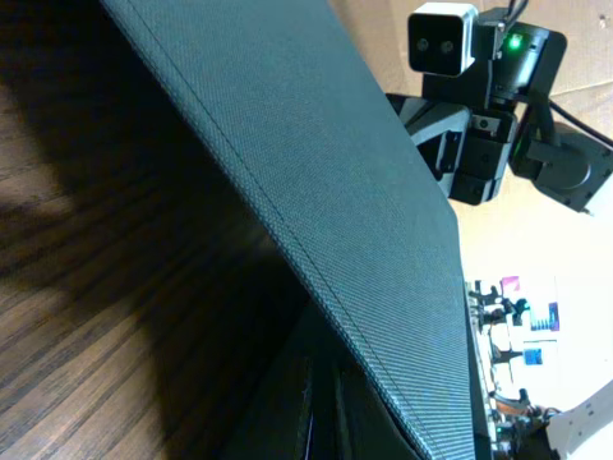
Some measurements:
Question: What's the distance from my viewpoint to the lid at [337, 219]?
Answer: 0.100 meters, roughly.

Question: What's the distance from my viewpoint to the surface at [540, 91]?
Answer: 0.325 meters, roughly.

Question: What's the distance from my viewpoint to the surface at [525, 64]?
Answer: 0.313 meters, roughly.

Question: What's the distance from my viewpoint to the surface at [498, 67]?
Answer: 0.317 meters, roughly.

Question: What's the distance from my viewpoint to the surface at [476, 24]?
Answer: 0.258 meters, roughly.

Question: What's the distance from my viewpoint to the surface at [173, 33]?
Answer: 0.082 meters, roughly.

